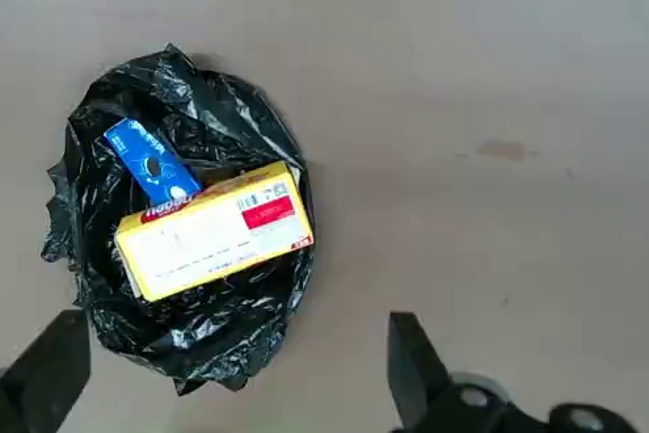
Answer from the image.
To reach the yellow box at [218, 231], the hand has to go left.
In this image, the blue packet at [151, 159] sits on the gripper's left.
To be level with the yellow box at [218, 231], the gripper must still advance 388 millimeters.
The approach depth from the fingertips to the blue packet at [151, 159] is about 406 millimeters.
